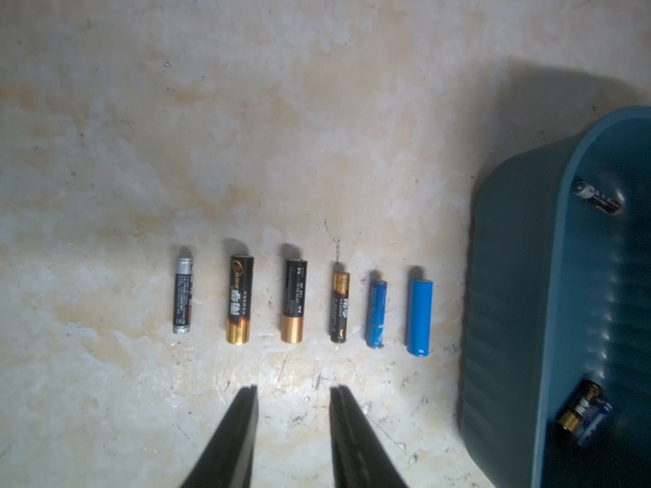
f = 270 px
Determine whether the spot at pixel [289, 165] is positioned at a distance of less than 30 cm from the camera. True or false?
=> true
Determine whether the spot at pixel [335, 302] is positioned at a distance of less than 30 cm from the camera. True or false?
=> true
Determine whether the spot at pixel [126, 90] is positioned at a distance of less than 7 cm from the camera. True or false?
=> false
